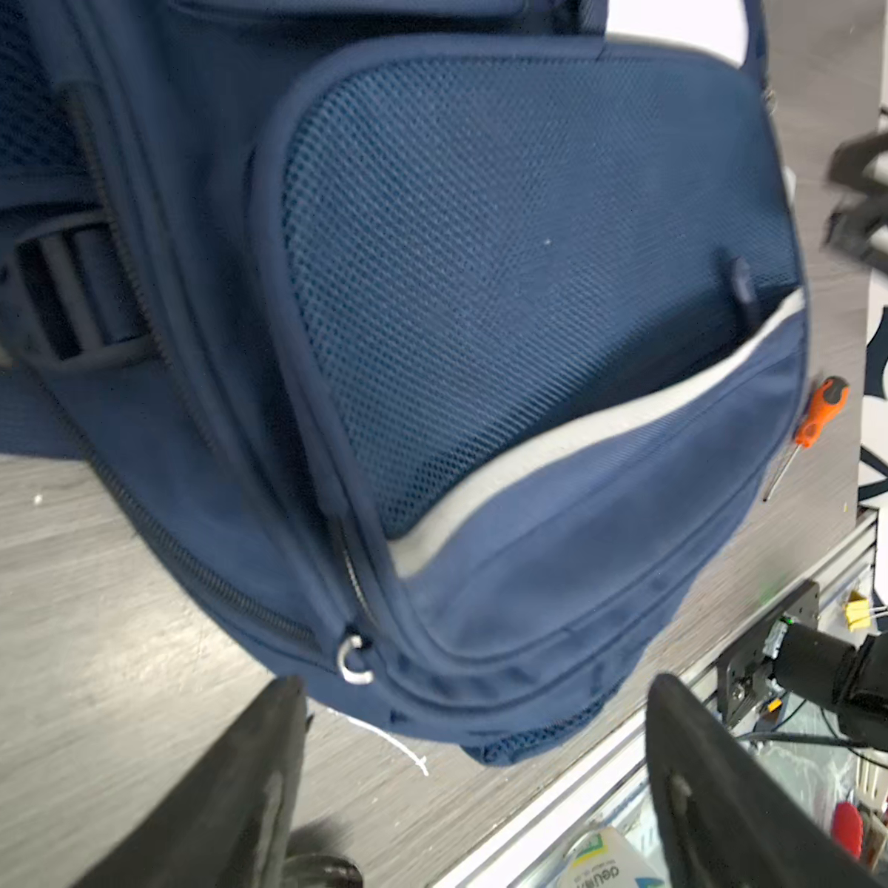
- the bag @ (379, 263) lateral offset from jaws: 17 millimetres left
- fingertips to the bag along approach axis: 57 millimetres
